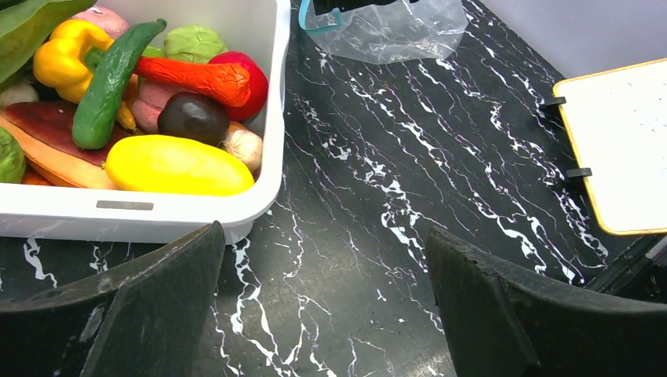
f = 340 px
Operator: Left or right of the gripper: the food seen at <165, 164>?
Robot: Should be left.
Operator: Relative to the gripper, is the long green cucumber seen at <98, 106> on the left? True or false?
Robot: true
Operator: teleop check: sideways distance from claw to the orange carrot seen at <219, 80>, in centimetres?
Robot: It's 9.8 cm to the left.
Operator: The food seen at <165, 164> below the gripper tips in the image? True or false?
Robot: False.
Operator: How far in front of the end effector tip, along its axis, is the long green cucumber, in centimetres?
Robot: It's 16.7 cm.
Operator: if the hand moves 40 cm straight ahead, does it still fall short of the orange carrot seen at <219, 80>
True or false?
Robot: false
